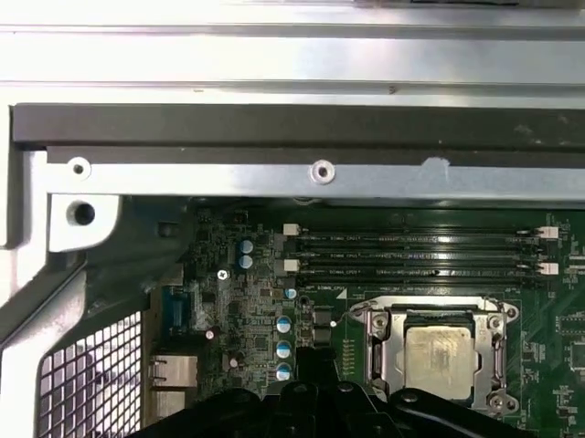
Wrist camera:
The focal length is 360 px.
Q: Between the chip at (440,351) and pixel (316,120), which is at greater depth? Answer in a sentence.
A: The chip at (440,351) is further away.
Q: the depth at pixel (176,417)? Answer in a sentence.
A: Its depth is about 0.096 metres.
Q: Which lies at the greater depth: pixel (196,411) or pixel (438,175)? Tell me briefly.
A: Pixel (196,411), I'd say.
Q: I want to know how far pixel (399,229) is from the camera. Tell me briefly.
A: Looks like 0.220 metres.
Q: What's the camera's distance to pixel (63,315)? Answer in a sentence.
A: Pixel (63,315) sits about 0.089 metres away.
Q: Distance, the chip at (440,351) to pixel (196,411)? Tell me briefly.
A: Best guess: 0.163 metres.
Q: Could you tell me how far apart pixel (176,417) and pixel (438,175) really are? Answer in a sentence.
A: The distance is about 0.089 metres.
